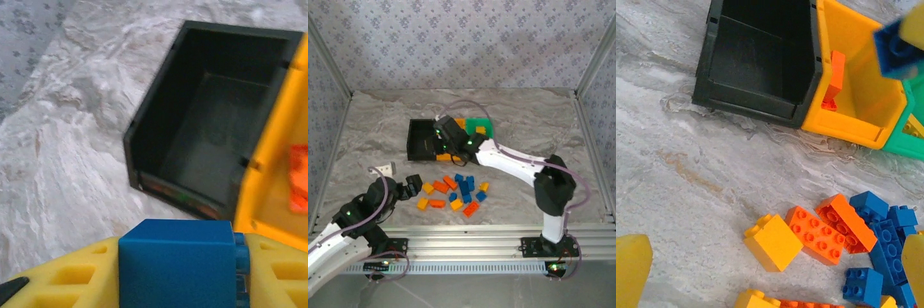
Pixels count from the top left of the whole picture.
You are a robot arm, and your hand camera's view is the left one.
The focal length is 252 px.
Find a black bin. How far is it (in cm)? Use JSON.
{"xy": [217, 128], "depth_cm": 29.0}
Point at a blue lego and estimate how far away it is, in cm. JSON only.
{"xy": [175, 263], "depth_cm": 7.5}
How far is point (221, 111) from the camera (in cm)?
29.6
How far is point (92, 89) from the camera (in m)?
0.389
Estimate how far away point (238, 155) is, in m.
0.271
